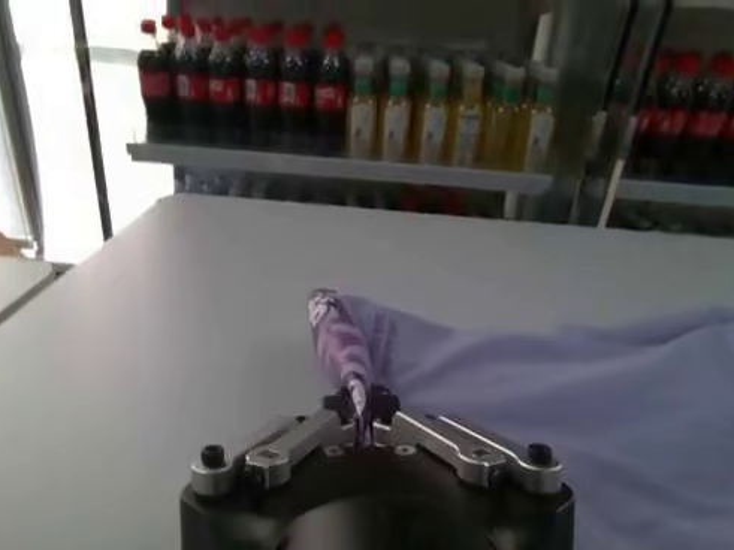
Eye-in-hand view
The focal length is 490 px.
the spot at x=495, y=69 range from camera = 103.8 cm.
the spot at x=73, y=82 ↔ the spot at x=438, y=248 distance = 164.4 cm.
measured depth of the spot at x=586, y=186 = 96.6 cm.
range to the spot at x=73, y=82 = 157.0 cm.
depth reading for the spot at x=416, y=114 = 103.2 cm.
